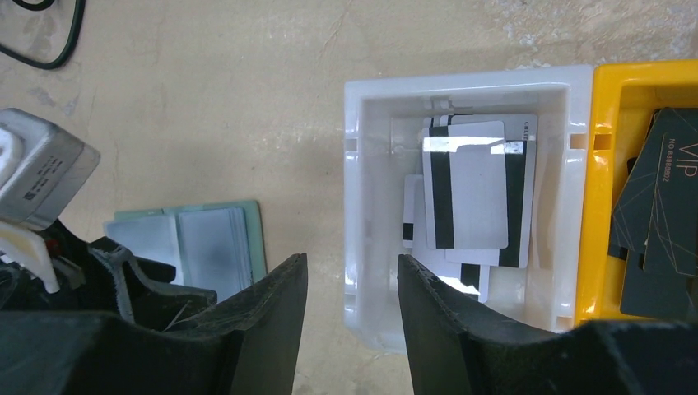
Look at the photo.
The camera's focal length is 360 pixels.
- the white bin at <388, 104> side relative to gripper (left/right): Right.
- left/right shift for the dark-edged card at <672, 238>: Right by 0.190 m.
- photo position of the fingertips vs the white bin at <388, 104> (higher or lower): Lower.
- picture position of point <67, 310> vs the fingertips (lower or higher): Lower.
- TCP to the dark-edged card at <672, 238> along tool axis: 0.045 m.
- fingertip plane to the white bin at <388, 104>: 0.099 m.
